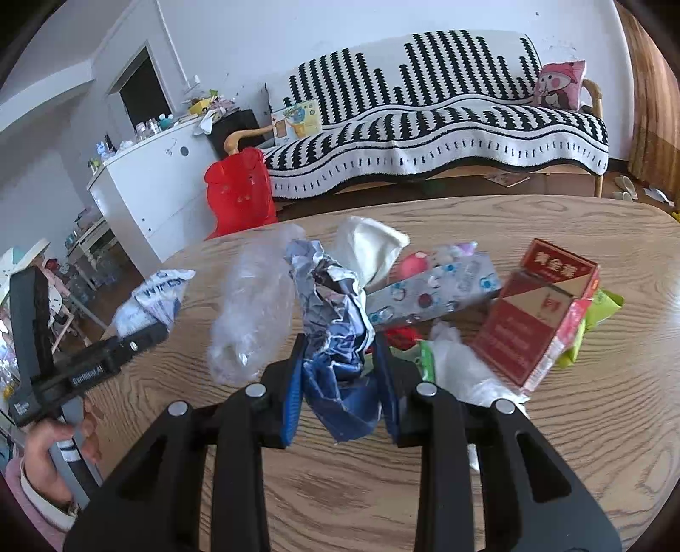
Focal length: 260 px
I'd like the distance from the camera to the crumpled blue-and-silver wrapper at (335, 331). In m, please. Roughly is fine. Leave out the unit.
0.11

I'd like the distance from the camera to the red box at (540, 314). In m, please. Roughly is fine. Leave out the unit.
0.12

I'd like the distance from the camera to the patterned carton at (433, 292). In m, please. Roughly is fine. Leave out the unit.
0.18

I'd like the distance from the camera to the surface at (361, 100). In m, please. Roughly is fine. Leave out the unit.
1.11

I'd like the distance from the camera to the surface at (554, 181). In m, please. Roughly is fine. Leave out the unit.
1.07

I'd like the distance from the camera to the surface at (306, 71). In m, please. Roughly is fine. Leave out the unit.
1.12

Report the depth value at the surface at (375, 274). In m, please. Roughly is fine. Leave out the unit.
0.22

